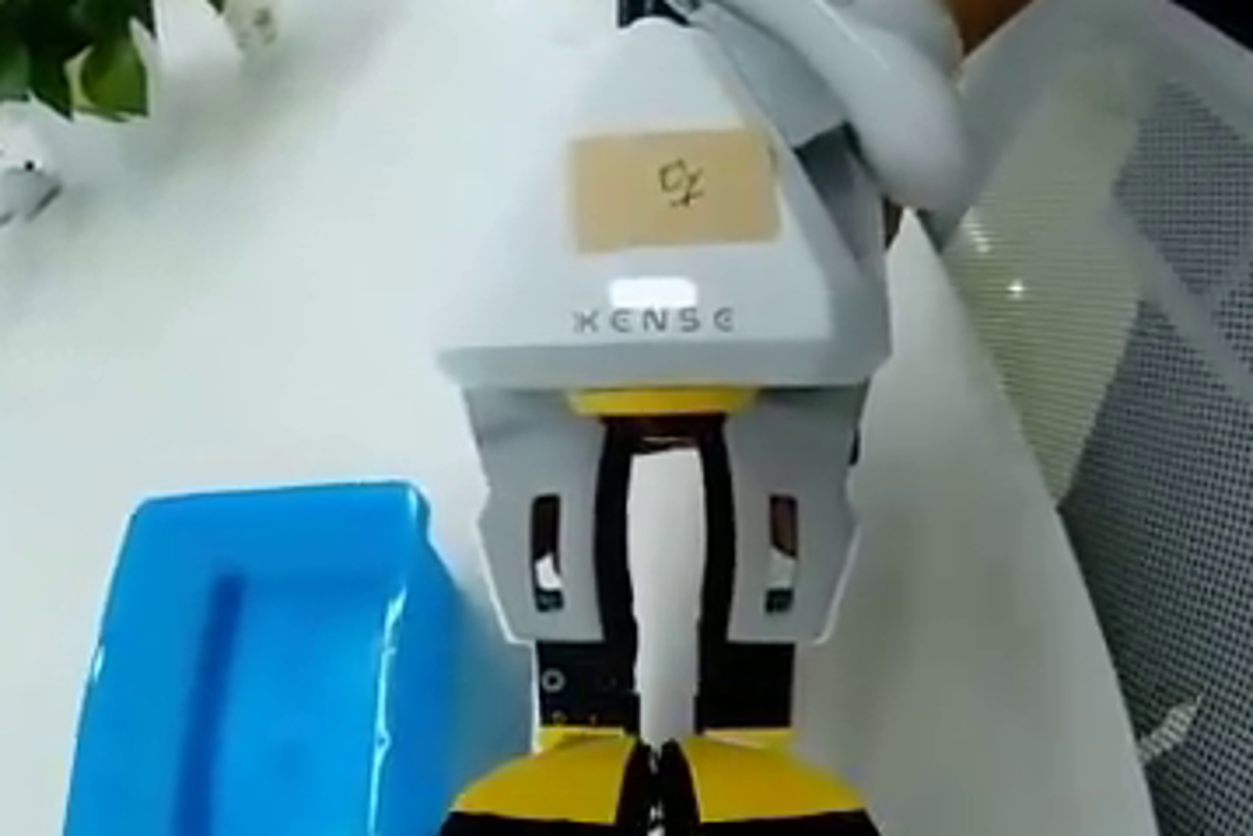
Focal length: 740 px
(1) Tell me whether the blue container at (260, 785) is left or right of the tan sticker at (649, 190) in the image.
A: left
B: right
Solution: A: left
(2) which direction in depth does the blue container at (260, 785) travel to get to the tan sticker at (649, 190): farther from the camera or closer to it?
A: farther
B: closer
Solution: B: closer
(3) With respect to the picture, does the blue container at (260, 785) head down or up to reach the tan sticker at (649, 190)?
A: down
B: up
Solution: B: up
